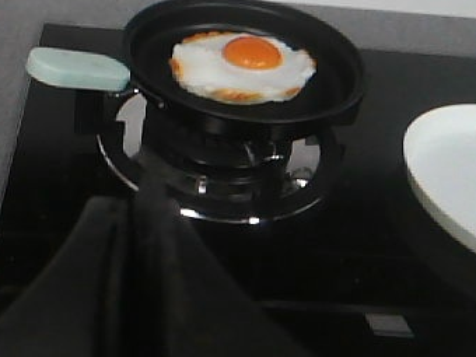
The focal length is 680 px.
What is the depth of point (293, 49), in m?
0.509
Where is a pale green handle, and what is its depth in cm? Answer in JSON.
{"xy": [69, 69], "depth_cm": 37.6}
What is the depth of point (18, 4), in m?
0.682
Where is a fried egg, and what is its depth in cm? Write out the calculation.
Location: (242, 69)
Edge pixels: (171, 58), (308, 79)
Size in pixels = √((308 − 171)² + (79 − 58)²) = 139 px
Actual size ≈ 9.5 cm
Distance = focal length × actual size ÷ size in pixels = 680 × 9.5 ÷ 139 = 46.5 cm
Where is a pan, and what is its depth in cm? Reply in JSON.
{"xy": [329, 97], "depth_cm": 45.7}
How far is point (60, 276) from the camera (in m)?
0.093
